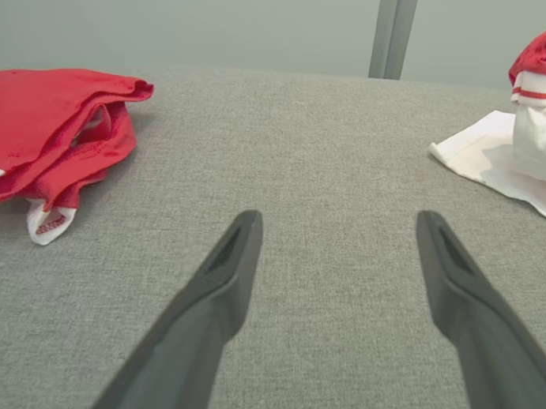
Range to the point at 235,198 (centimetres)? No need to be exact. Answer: approx. 25 cm
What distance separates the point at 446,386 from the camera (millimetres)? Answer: approx. 166 mm
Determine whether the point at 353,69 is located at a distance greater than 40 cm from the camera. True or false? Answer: true
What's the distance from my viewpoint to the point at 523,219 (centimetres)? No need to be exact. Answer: approx. 24 cm
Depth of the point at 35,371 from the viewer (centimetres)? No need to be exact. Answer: approx. 18 cm
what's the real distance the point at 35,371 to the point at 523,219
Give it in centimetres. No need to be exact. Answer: approx. 28 cm
